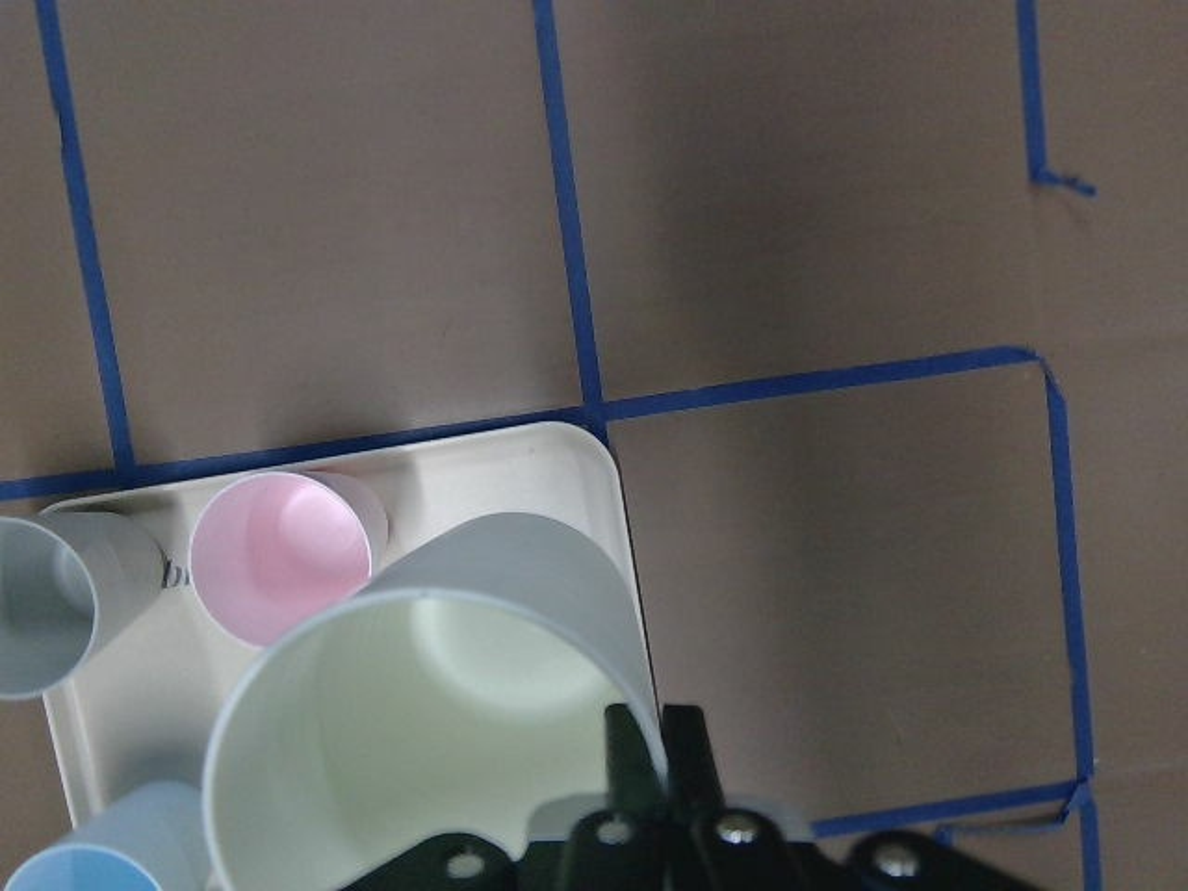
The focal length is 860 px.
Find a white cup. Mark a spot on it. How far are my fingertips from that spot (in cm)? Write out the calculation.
Where the fingertips would meet: pixel (665, 757), depth ≈ 16.0 cm
White cup: pixel (64, 620), depth ≈ 41.4 cm
Forward = object depth - fingertip depth = 41.4 - 16.0 = 25.4 cm
Right of the fingertips ≈ -27.0 cm
Down from the fingertips ≈ 2.5 cm
Distance = sqrt(forward^2 + right^2 + down^2) = sqrt(25.4^2 + (-27.0)^2 + 2.5^2) = 37.2 cm
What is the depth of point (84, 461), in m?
0.434
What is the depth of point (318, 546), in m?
0.430
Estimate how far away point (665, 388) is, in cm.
44.0
